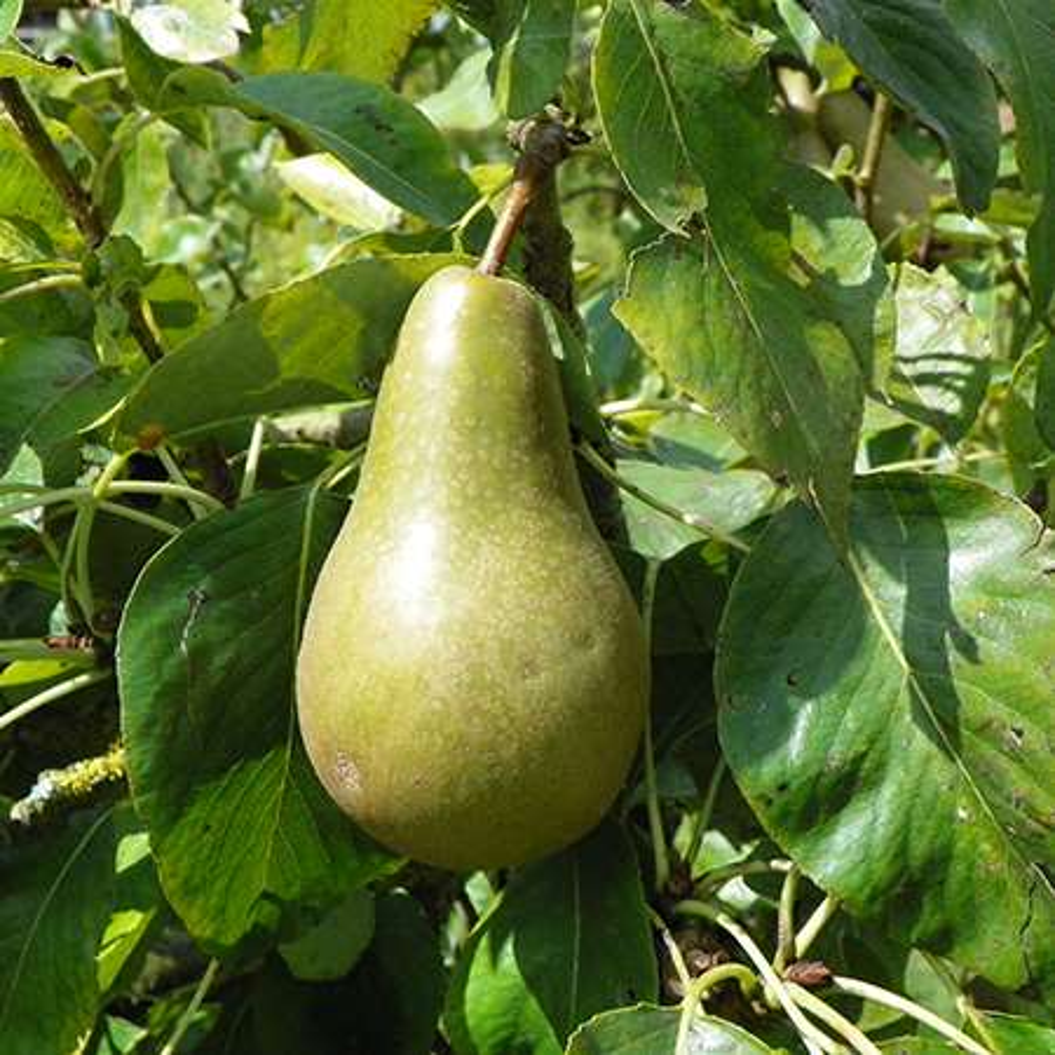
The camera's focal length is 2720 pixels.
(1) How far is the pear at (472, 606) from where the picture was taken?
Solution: 49.5 cm
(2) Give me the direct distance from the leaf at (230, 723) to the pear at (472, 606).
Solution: 7.1 cm
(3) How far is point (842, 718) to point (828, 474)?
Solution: 5.3 cm
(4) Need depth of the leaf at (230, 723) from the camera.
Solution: 54.0 cm
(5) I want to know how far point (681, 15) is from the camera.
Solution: 51.7 cm
